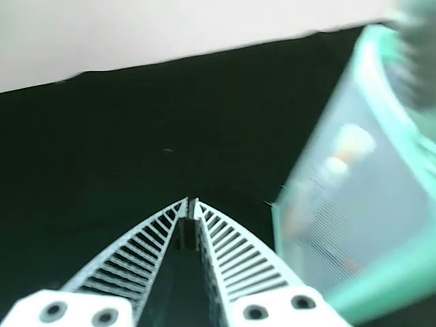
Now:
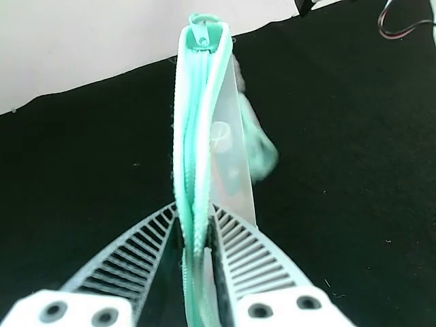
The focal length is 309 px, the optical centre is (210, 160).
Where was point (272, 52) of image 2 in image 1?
[315, 60]
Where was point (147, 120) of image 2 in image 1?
[184, 109]
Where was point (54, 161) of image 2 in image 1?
[93, 135]
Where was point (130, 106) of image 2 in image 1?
[169, 93]
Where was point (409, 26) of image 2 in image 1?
out of view
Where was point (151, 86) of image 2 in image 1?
[192, 77]
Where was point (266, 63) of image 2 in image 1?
[307, 70]
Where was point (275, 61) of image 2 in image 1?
[316, 70]
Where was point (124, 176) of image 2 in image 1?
[156, 159]
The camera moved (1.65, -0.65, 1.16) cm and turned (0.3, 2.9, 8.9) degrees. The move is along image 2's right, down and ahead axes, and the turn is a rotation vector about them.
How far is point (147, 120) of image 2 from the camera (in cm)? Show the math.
In image 1: (184, 109)
Lens distortion: small
With the camera's turn undone = (184, 109) rotated by (-0.3, -2.9, -8.9) degrees = (161, 116)
Disparity in x = 161 - 147 = 14 px
Pixels from centre = 161 - 210 = -49 px
Depth = (focal length * move right - pixels from centre * move ahead) / disparity = (309 * 1.65 - (-49) * 1.16) / 14 = (509.85 - (-56.84)) / 14 = 566.69 / 14 = 40.5 cm
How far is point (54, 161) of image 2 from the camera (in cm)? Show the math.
In image 1: (93, 135)
Lens distortion: small
With the camera's turn undone = (93, 135) rotated by (-0.3, -2.9, -8.9) degrees = (72, 156)
Disparity in x = 72 - 54 = 18 px
Pixels from centre = 72 - 210 = -138 px
Depth = (focal length * move right - pixels from centre * move ahead) / disparity = (309 * 1.65 - (-138) * 1.16) / 18 = (509.85 - (-160.08)) / 18 = 669.93 / 18 = 37.2 cm
